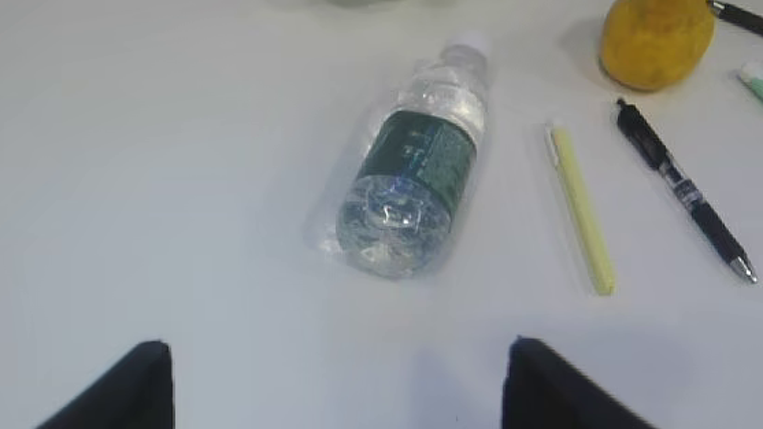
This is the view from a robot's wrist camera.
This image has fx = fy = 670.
Width-wise, the bottle at column 396, row 218 comes in at 0.057 m.
A straight line from the pear at column 658, row 34 to the yellow-green pen at column 560, row 144 would be 0.094 m long.
The pear at column 658, row 34 appears at a camera distance of 0.437 m.
Measured from the camera, the yellow-green pen at column 560, row 144 is 0.435 m away.
